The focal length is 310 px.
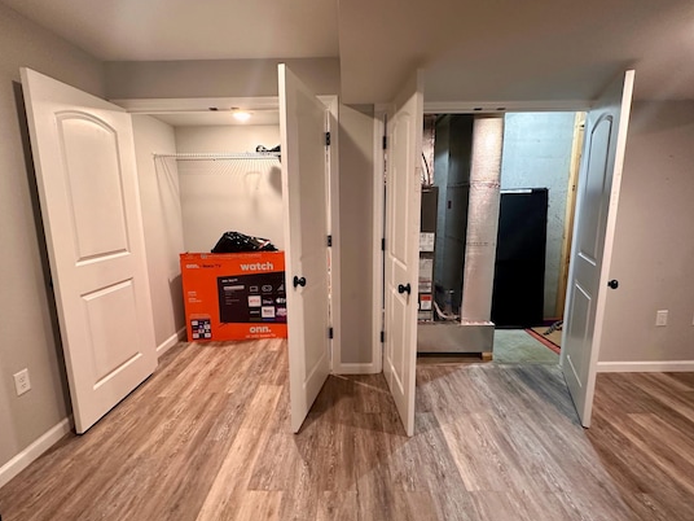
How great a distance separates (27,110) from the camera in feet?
4.93

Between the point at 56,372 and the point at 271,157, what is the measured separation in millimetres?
2236

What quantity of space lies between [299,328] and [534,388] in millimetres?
1797

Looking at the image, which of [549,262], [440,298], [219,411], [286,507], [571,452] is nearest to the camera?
[286,507]

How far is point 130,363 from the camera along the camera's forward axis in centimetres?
217

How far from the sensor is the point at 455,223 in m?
2.80

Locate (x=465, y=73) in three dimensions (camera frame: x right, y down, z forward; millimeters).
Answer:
(629, -999, 1668)

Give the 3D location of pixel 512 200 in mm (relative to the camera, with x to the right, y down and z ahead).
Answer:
(1782, -655, 3406)

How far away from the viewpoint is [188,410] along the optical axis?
2.04 metres

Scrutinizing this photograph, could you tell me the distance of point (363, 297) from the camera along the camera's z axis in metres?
2.41

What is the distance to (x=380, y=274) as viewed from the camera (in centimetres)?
233

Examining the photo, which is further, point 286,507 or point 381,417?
point 381,417

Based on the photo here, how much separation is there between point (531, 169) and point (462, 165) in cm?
133

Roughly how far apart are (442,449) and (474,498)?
11.7 inches

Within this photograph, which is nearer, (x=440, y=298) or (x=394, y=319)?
(x=394, y=319)

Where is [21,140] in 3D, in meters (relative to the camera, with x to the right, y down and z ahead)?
(-1.68, -0.62, 1.58)

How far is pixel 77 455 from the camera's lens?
65.8 inches

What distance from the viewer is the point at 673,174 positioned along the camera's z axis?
2265 mm

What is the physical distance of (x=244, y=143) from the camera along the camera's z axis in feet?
10.7

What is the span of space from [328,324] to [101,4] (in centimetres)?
222

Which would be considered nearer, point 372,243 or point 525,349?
point 372,243

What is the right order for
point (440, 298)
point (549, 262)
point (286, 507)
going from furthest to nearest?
1. point (549, 262)
2. point (440, 298)
3. point (286, 507)

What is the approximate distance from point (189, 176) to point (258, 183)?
701 mm
